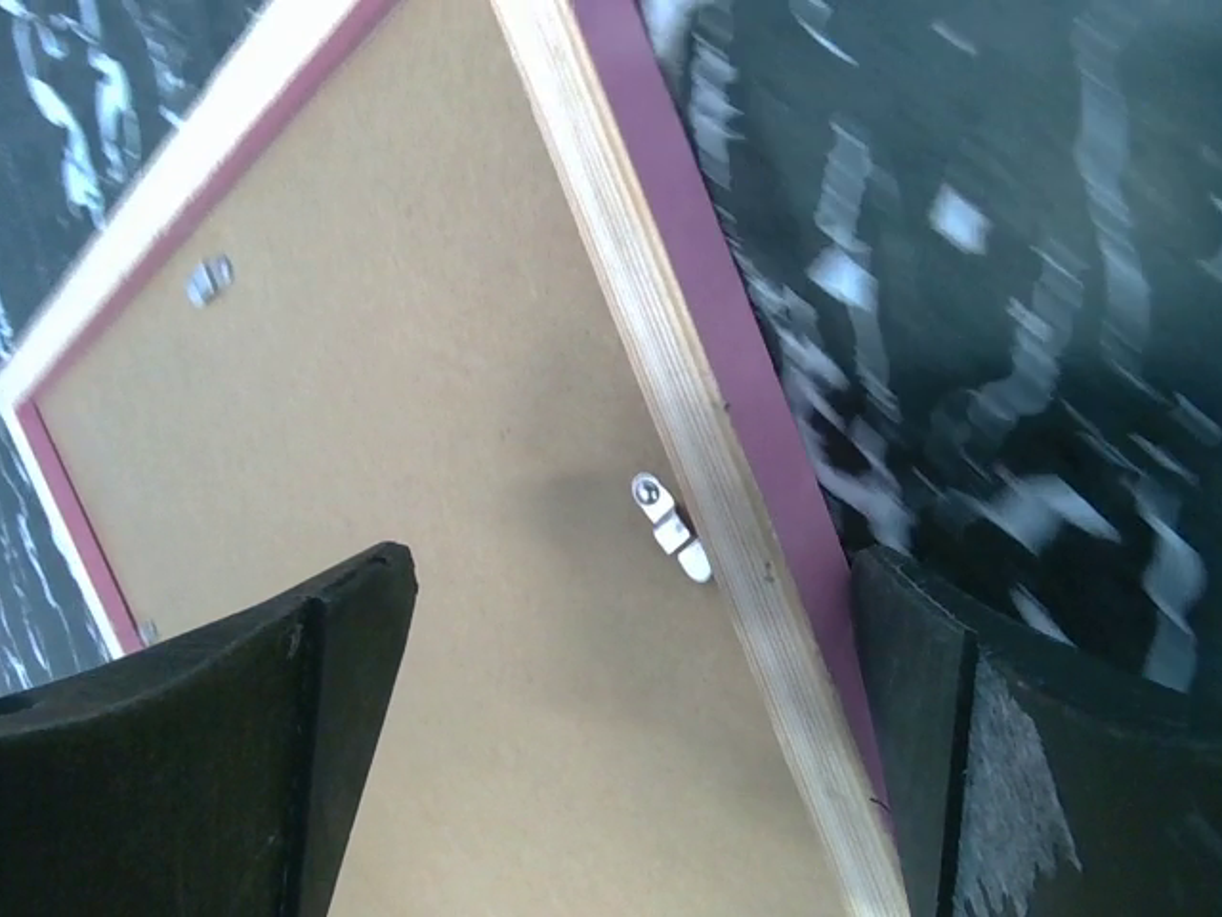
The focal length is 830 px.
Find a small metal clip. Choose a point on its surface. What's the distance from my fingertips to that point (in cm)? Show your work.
Where the fingertips would meet: at (625, 565), depth ≈ 14.9 cm
Small metal clip: at (676, 539), depth ≈ 16.4 cm
Ahead = object depth - fingertip depth = 16.4 - 14.9 = 1.5 cm
Right of the fingertips ≈ 0.9 cm
Down from the fingertips ≈ -0.3 cm
Total distance = √(ahead² + right² + down²) = √(1.5² + 0.9² + (-0.3)²) = 1.8 cm
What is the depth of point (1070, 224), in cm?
11.6
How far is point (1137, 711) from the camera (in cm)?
7.2
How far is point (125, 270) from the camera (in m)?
0.261
